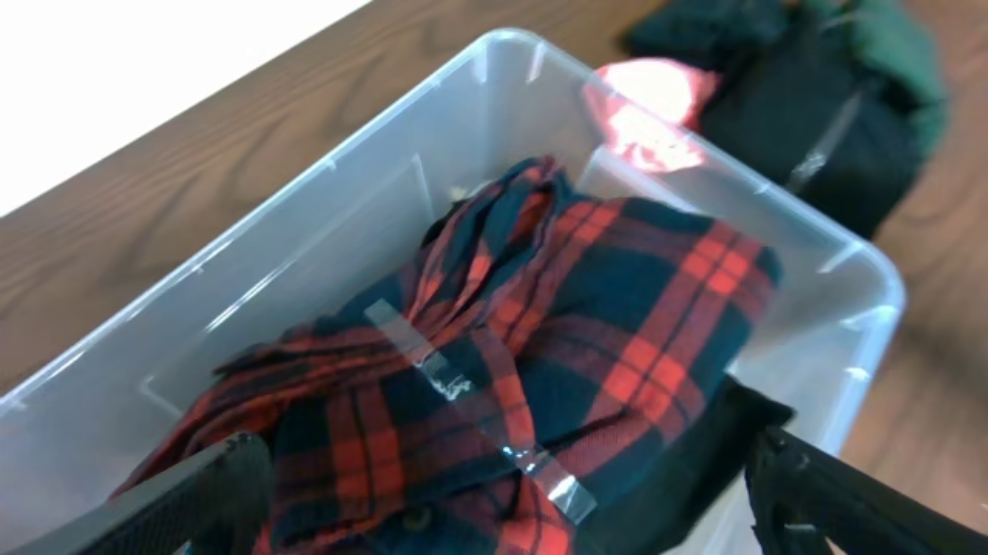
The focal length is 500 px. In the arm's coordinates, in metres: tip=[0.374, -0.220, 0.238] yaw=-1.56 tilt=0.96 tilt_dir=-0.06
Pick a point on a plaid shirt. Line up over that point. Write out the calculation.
Plaid shirt: pixel (584, 299)
Going straight down, the gripper lands at: (464, 503)
Error right in the image ~ 0.055 m
Error up in the image ~ 0.092 m
Image right, in the arm's axes = (cos(yaw), sin(yaw)) = (cos(-1.56), sin(-1.56)) = (0.011, -1.000)
Image up, in the arm's axes = (-sin(yaw), cos(yaw)) = (1.000, 0.011)
Move = error right * image right + error up * image up = 0.055 * (0.011, -1.000) + 0.092 * (1.000, 0.011) = (0.093, -0.054) m
Goal = tip + move = (0.374, -0.220) + (0.093, -0.054) = (0.467, -0.274) m
Distance to move = sqrt(0.093**2 + (-0.054)**2) = 0.108 m
Lined up already (within 0.02 m)? 0.108 >= 0.02, so no
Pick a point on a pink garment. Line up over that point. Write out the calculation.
Pink garment: pixel (656, 84)
Going straight down, the gripper lands at: (464, 503)
Error right in the image ~ 0.167 m
Error up in the image ~ 0.361 m
Image right, in the arm's axes = (cos(yaw), sin(yaw)) = (cos(-1.56), sin(-1.56)) = (0.011, -1.000)
Image up, in the arm's axes = (-sin(yaw), cos(yaw)) = (1.000, 0.011)
Move = error right * image right + error up * image up = 0.167 * (0.011, -1.000) + 0.361 * (1.000, 0.011) = (0.363, -0.163) m
Goal = tip + move = (0.374, -0.220) + (0.363, -0.163) = (0.737, -0.383) m
Distance to move = sqrt(0.363**2 + (-0.163)**2) = 0.398 m
Lined up already (within 0.02 m)? 0.398 >= 0.02, so no
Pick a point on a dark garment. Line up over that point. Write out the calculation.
Dark garment: pixel (797, 116)
Going straight down, the gripper lands at: (464, 503)
Error right in the image ~ 0.249 m
Error up in the image ~ 0.280 m
Image right, in the arm's axes = (cos(yaw), sin(yaw)) = (cos(-1.56), sin(-1.56)) = (0.011, -1.000)
Image up, in the arm's axes = (-sin(yaw), cos(yaw)) = (1.000, 0.011)
Move = error right * image right + error up * image up = 0.249 * (0.011, -1.000) + 0.280 * (1.000, 0.011) = (0.283, -0.246) m
Goal = tip + move = (0.374, -0.220) + (0.283, -0.246) = (0.657, -0.466) m
Distance to move = sqrt(0.283**2 + (-0.246)**2) = 0.375 m
Lined up already (within 0.02 m)? 0.375 >= 0.02, so no
